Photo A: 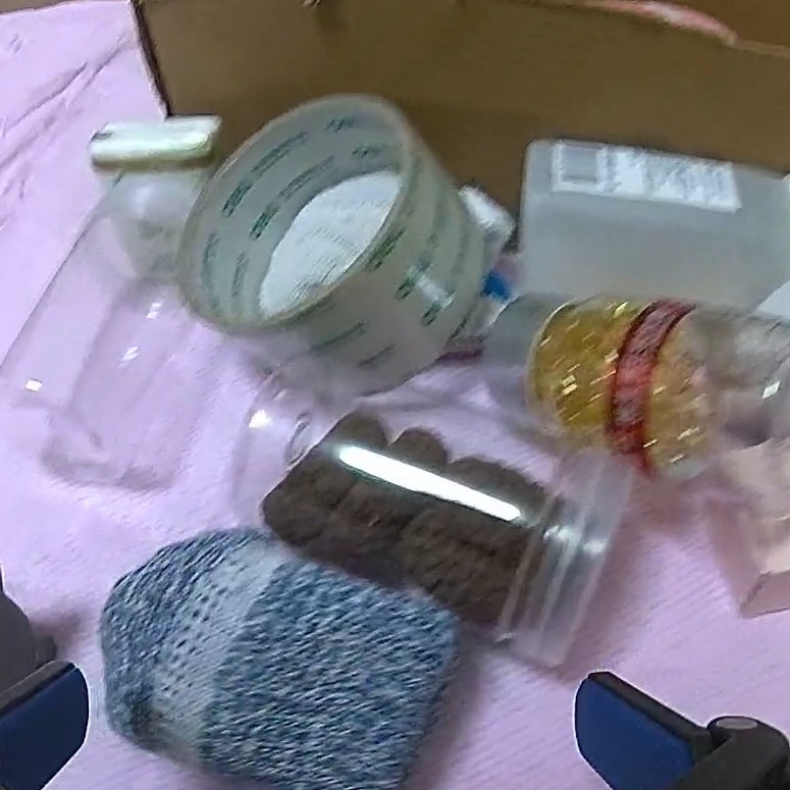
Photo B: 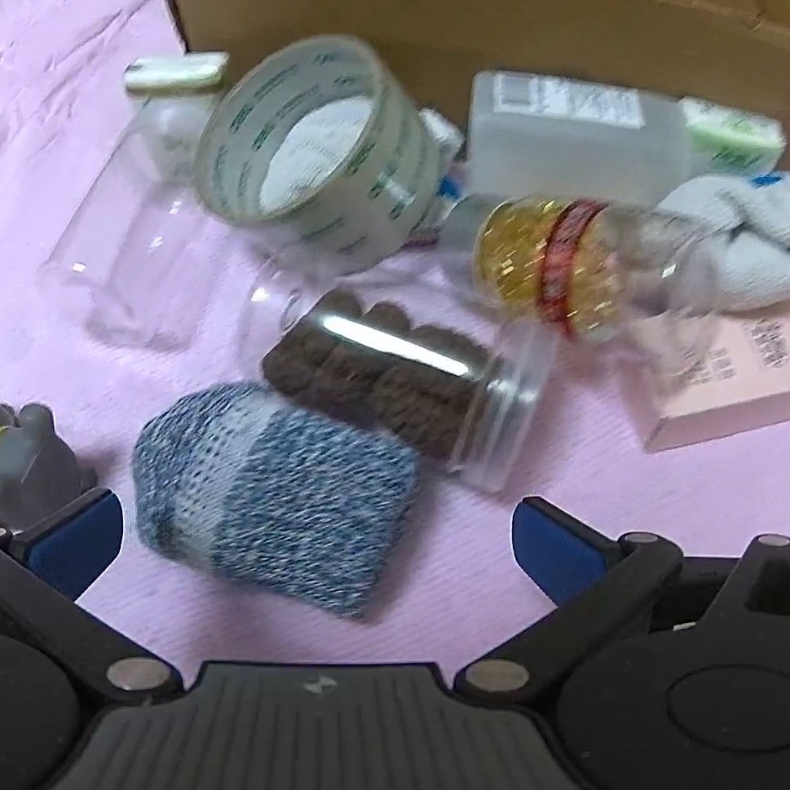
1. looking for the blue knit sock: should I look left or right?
left
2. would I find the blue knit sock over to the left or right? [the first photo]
left
